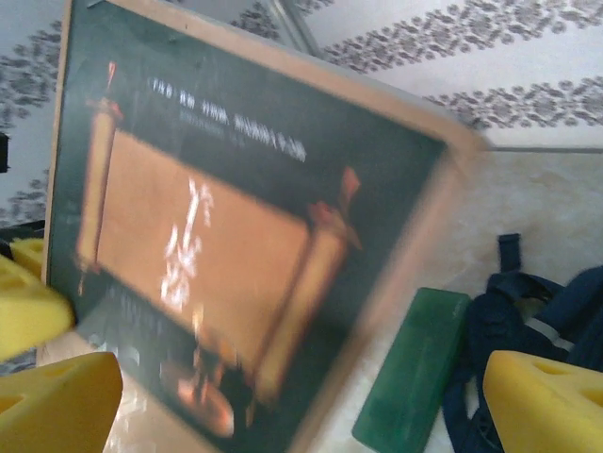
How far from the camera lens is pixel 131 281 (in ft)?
0.47

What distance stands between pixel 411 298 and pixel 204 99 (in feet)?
1.46

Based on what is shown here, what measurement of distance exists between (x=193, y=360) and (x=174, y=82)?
0.321ft

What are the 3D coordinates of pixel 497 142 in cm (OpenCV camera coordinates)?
(32.4, -14.5, 61.1)

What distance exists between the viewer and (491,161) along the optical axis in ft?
1.96

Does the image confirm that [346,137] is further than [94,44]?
No

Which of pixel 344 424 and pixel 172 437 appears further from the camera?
pixel 344 424

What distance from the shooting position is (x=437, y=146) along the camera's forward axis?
89mm

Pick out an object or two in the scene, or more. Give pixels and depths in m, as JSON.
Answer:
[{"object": "green case", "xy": [415, 373], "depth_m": 0.398}]

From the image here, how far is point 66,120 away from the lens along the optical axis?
13.9 centimetres

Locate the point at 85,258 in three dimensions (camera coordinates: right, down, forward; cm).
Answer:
(-9.0, 1.1, 15.4)

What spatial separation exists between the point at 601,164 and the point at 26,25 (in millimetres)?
788

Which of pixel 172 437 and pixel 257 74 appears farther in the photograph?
pixel 172 437

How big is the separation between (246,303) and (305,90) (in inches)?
2.71

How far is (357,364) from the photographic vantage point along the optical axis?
109 millimetres

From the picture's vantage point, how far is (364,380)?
1.485ft

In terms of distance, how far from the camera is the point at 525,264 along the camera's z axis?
443mm

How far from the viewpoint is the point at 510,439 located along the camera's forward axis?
8.5 centimetres
